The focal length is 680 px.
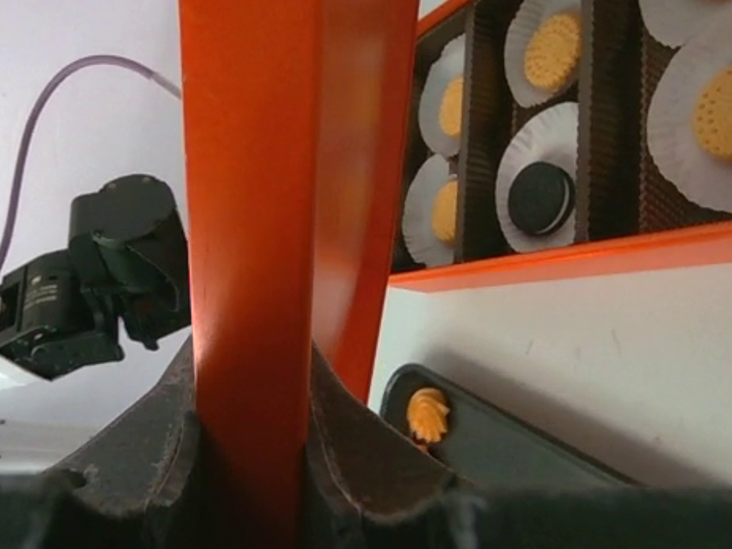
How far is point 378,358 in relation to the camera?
618mm

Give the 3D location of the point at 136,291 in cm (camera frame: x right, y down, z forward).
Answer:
(-14.9, 1.1, 42.6)

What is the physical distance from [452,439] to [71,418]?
0.675 metres

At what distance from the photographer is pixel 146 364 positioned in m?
0.987

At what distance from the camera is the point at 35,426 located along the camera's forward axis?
0.605 m

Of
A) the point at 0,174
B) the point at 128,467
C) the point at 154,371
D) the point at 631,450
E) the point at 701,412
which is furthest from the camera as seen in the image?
the point at 154,371

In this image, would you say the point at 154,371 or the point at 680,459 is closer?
the point at 680,459

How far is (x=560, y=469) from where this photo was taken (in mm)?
426

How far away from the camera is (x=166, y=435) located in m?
0.083

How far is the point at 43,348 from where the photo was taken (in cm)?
43.3

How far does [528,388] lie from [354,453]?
39.6 cm

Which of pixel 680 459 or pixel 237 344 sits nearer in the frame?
pixel 237 344

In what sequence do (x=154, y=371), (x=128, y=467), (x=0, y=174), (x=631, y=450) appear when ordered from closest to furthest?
(x=128, y=467)
(x=631, y=450)
(x=0, y=174)
(x=154, y=371)

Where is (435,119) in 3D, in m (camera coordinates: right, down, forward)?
(0.050, -0.118, 0.529)

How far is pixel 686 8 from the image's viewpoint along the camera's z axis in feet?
1.213

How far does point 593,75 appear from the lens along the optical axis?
1.274 ft

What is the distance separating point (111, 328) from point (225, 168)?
1.312 feet

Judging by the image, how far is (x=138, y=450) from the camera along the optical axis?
0.078m

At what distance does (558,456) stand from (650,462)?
0.189 ft

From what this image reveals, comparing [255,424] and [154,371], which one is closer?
[255,424]

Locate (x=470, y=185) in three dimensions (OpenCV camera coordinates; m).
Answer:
(0.067, -0.059, 0.466)

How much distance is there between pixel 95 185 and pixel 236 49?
0.829m

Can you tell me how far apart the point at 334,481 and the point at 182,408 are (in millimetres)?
33
